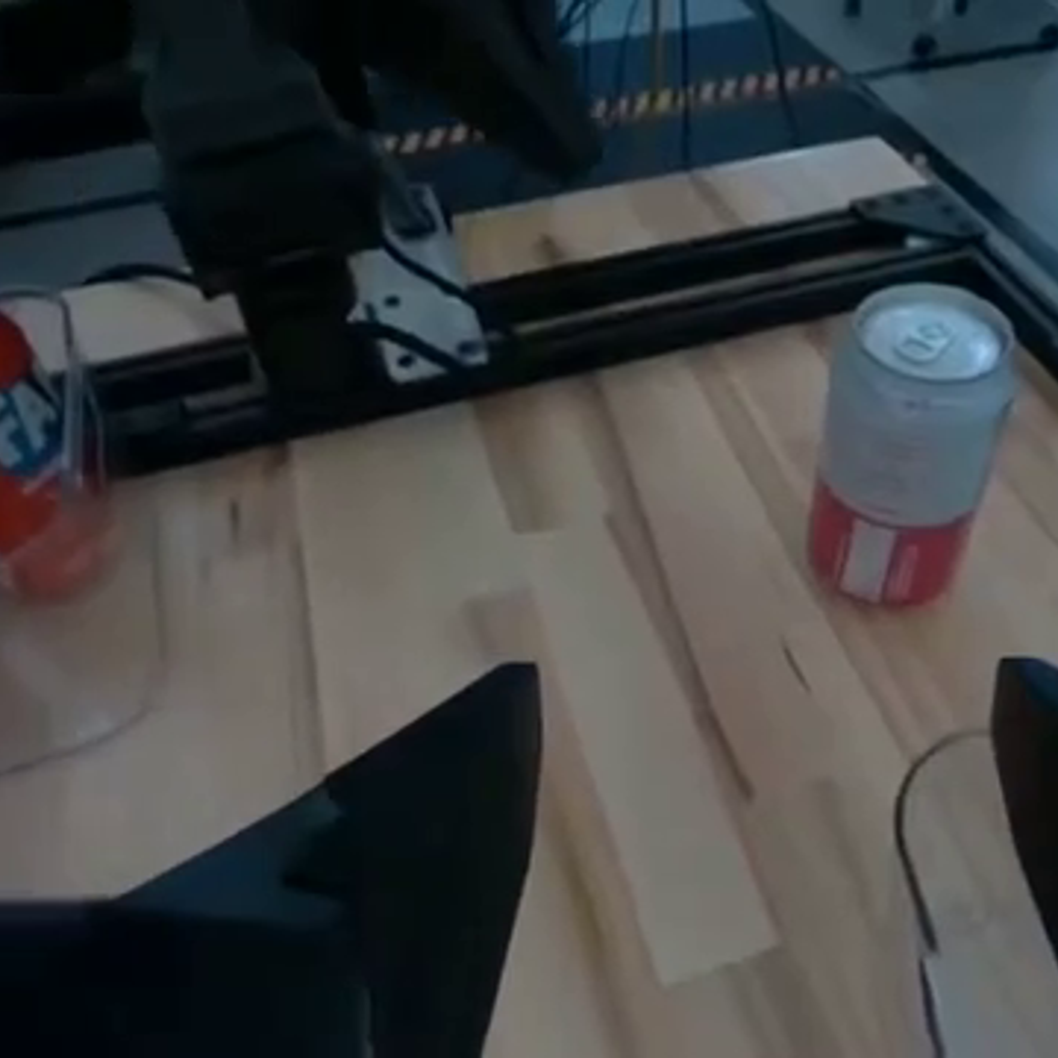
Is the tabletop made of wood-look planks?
Yes, the tabletop has a wood plank look.

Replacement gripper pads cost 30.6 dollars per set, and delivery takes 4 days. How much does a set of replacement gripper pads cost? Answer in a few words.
30.6 dollars per set

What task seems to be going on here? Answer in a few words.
Robot handling objects on a table

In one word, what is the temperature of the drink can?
Unknown

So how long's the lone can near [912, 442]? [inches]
5.0 inches

